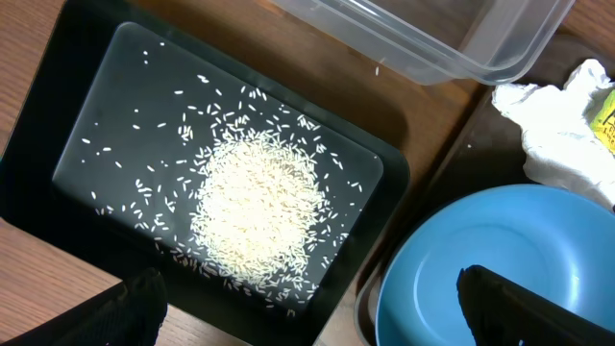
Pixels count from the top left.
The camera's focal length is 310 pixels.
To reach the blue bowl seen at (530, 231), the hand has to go right.
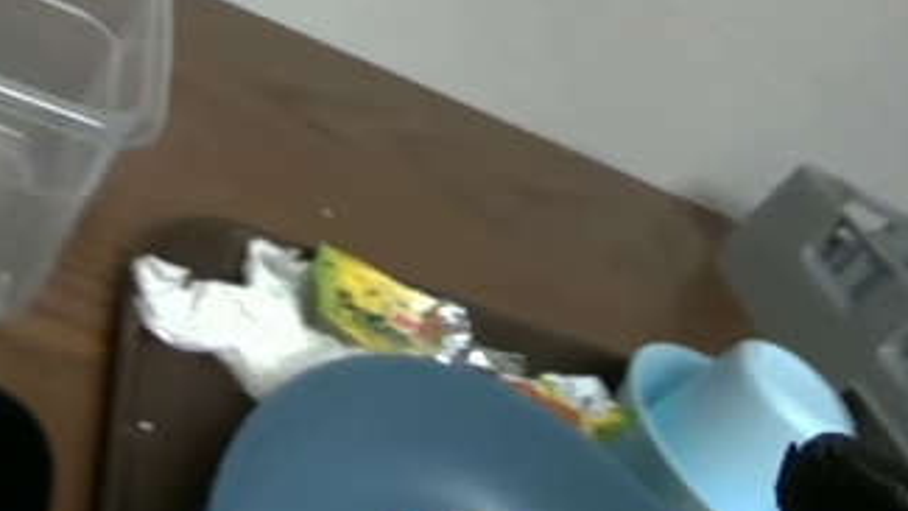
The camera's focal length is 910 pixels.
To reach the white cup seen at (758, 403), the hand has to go right.
